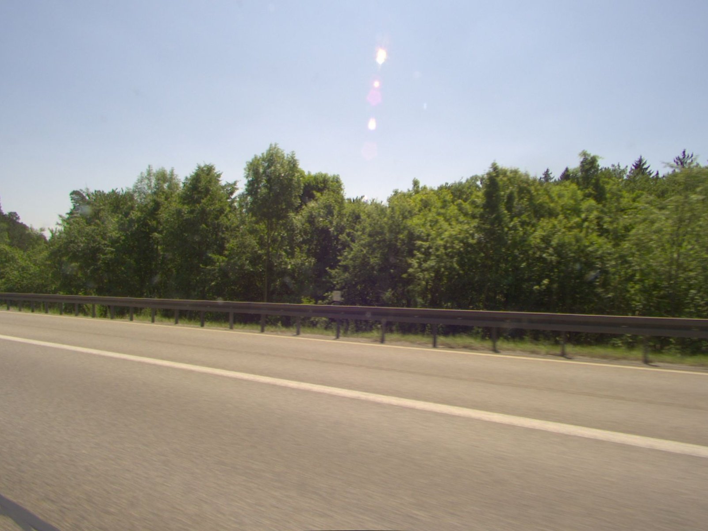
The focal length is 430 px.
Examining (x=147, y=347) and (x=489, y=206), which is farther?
(x=489, y=206)

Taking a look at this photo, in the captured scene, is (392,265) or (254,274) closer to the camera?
(392,265)

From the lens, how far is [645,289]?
48.3 feet

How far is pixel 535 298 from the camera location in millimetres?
14998

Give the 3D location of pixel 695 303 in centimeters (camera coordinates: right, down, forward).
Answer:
(1232, 133, 1564)

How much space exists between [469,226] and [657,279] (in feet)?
20.6

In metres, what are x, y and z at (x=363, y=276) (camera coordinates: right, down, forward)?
(0.35, 0.43, 17.07)

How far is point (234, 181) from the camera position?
26880mm

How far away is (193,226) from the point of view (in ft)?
91.4

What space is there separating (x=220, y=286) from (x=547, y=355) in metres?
18.5

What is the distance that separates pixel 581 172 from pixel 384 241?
1414cm

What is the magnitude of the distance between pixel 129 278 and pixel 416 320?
92.5 feet

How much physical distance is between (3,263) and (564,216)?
48.0 meters

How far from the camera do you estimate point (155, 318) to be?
15635 mm

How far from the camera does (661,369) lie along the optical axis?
6937mm

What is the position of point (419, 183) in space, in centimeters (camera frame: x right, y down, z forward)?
(482, -577, 3192)

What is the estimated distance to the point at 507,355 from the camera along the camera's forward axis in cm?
819

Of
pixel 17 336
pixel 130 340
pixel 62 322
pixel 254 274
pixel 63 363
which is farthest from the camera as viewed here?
pixel 254 274

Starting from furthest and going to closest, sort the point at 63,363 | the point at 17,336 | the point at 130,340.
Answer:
the point at 17,336 > the point at 130,340 > the point at 63,363

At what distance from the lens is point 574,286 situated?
15205 mm

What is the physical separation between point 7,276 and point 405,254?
41.0m

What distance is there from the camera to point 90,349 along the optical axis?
8.89 m
